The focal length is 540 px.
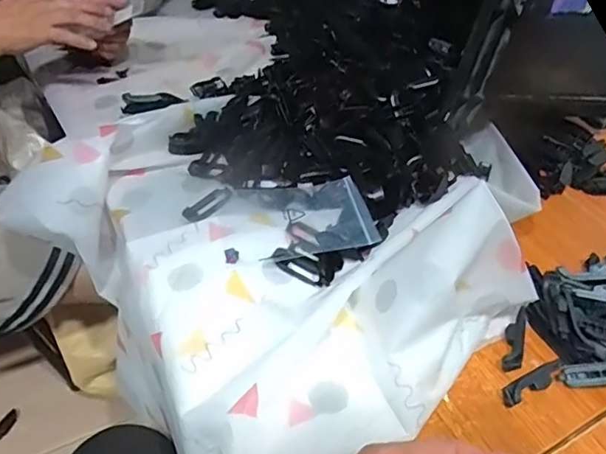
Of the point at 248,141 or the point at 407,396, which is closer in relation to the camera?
the point at 407,396

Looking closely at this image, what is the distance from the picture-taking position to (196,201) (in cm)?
57.5

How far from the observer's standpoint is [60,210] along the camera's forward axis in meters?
0.588

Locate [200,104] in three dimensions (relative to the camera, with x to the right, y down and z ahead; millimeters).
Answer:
(-124, -149, 667)

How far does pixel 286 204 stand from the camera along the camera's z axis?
575 mm

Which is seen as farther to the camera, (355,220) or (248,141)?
(248,141)

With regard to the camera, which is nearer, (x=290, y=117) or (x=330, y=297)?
(x=330, y=297)

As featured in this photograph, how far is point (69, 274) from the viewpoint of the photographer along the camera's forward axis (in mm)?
750

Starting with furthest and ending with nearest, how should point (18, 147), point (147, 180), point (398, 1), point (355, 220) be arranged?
1. point (398, 1)
2. point (18, 147)
3. point (147, 180)
4. point (355, 220)

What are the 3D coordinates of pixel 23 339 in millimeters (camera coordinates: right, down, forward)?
(-555, 224, 1117)

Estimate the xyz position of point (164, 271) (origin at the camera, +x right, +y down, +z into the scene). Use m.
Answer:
(-0.129, 0.042, 0.517)

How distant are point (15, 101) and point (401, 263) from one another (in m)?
0.655

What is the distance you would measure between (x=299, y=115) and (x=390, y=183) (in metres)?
0.168

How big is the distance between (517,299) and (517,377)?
0.071 m

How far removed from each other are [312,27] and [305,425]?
66.9 cm

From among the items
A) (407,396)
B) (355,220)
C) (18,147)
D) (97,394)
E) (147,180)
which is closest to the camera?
(407,396)

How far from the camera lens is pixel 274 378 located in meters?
0.432

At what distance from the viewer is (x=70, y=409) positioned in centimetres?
103.2

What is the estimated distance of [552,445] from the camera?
420mm

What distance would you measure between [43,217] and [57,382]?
606 mm

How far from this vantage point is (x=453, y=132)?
64.7cm

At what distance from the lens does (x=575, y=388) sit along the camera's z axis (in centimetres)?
45.7

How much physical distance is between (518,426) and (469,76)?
38.2 centimetres
